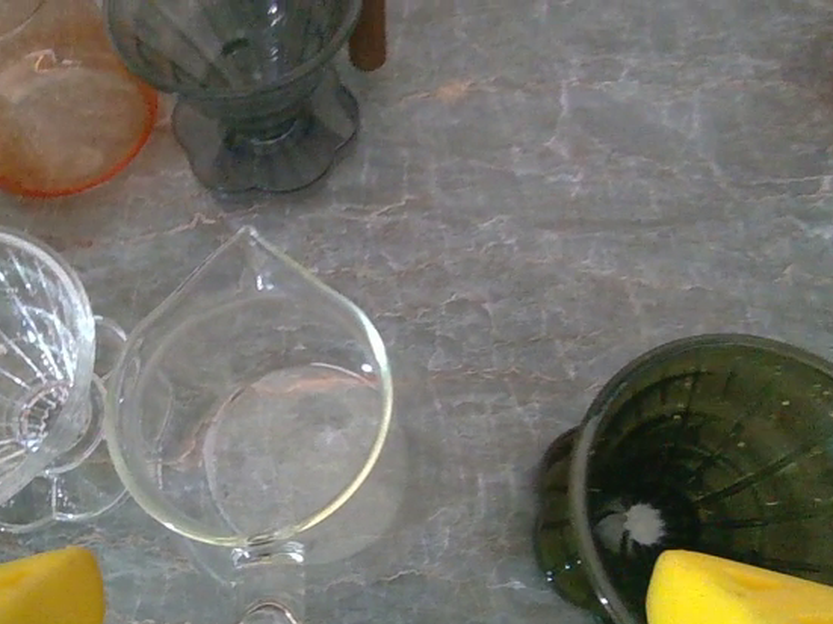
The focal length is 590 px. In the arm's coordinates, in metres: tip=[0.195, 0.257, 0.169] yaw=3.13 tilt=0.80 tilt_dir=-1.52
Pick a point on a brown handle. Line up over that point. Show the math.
Brown handle: pixel (366, 44)
Spot straight below the gripper: (402, 573)
Error right in the image ≈ -0.013 m
Error up in the image ≈ 0.249 m
Image right, in the arm's axes = (cos(yaw), sin(yaw)) = (cos(3.13), sin(3.13)) = (-1.000, 0.012)
Image up, in the arm's axes = (-sin(yaw), cos(yaw)) = (-0.012, -1.000)
Move = error right · image right + error up · image up = -0.013 · (-1.000, 0.012) + 0.249 · (-0.012, -1.000) = (0.010, -0.249) m
Target = tip + move = (0.195, 0.257) + (0.010, -0.249) = (0.205, 0.008) m
Distance to move = √(0.010² + (-0.249)²) = 0.249 m
Lined up to begin with (within 0.02 m)? 0.249 ≥ 0.02, so no
